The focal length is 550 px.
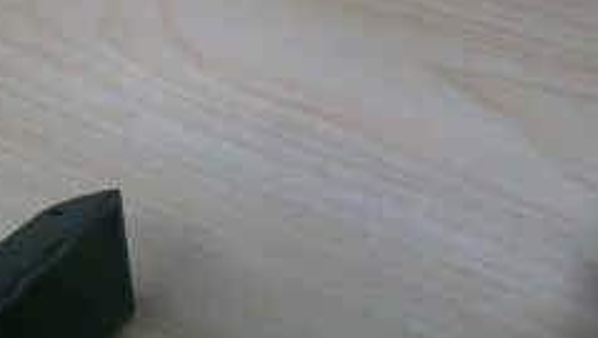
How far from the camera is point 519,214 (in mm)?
105

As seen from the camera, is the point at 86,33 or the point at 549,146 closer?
the point at 549,146

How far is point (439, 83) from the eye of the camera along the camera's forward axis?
12.1 cm

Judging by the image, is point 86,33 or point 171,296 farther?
point 86,33

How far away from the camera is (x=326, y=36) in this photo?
12.9cm

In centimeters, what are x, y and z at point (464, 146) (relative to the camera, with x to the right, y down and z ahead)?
(3.5, -0.5, 11.3)

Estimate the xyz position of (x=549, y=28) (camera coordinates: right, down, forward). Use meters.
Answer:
(0.060, -0.033, 0.126)

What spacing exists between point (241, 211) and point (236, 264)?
11mm

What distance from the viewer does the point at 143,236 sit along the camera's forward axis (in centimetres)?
10.9

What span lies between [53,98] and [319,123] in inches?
2.36

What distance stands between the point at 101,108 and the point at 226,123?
28 mm

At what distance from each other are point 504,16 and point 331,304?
0.266 feet

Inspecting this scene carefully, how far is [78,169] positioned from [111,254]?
4.3cm

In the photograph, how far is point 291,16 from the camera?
0.133 metres

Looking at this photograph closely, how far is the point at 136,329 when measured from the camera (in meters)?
0.100

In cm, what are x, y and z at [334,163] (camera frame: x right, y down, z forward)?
(0.7, -0.1, 11.3)

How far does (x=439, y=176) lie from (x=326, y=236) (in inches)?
1.04

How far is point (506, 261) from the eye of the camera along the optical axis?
10.1 cm

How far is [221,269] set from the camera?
10.4cm

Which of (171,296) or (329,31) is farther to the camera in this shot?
(329,31)

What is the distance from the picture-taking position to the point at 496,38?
12.6 cm
